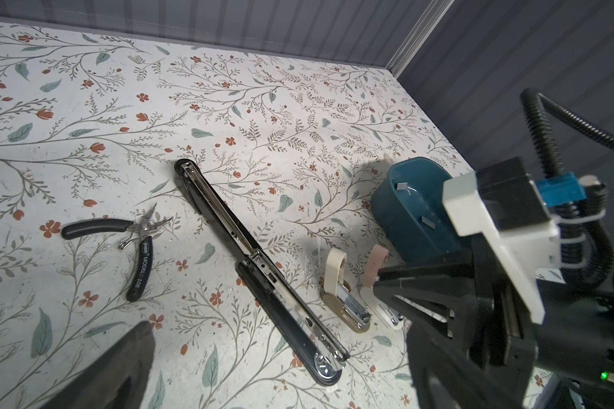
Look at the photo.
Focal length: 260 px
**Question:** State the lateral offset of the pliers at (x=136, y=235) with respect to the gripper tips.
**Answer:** 15.3 centimetres to the left

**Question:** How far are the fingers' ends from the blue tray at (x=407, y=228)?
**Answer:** 32.8 centimetres

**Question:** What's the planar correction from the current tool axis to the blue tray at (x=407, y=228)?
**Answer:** 18.6 centimetres to the right / 12.5 centimetres down

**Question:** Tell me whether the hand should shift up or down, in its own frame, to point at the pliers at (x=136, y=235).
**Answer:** down

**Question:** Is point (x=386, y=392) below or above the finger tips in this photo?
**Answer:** below

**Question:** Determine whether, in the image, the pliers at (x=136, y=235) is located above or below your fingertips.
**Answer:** above

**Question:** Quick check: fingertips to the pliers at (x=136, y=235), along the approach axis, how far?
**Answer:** 16.7 centimetres

